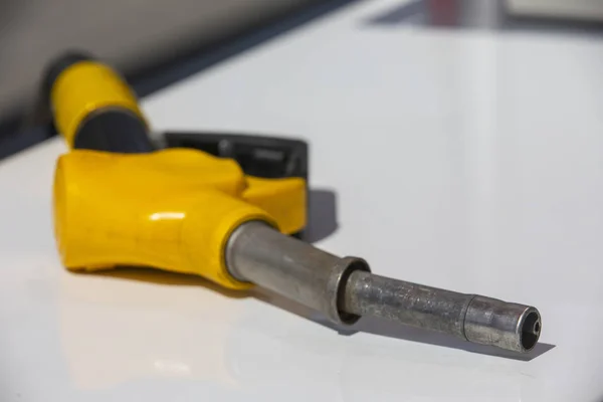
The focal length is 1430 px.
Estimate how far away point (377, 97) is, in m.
1.243
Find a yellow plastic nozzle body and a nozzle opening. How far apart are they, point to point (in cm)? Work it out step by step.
Yellow plastic nozzle body: at (164, 209), depth ≈ 90.9 cm
Nozzle opening: at (531, 330), depth ≈ 80.8 cm
Offset in the image plane ≈ 22.7 cm
Depth offset = 90.9 − 80.8 = 10.1 cm
Distance = √(offset in the image plane² + depth offset²) = √(22.7² + 10.1²) = 24.8 cm
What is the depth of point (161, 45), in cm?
138.8
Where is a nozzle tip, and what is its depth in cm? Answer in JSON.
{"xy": [503, 324], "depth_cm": 79.8}
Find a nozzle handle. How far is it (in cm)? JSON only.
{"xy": [94, 106], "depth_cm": 106.1}
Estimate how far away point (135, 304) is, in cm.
91.4
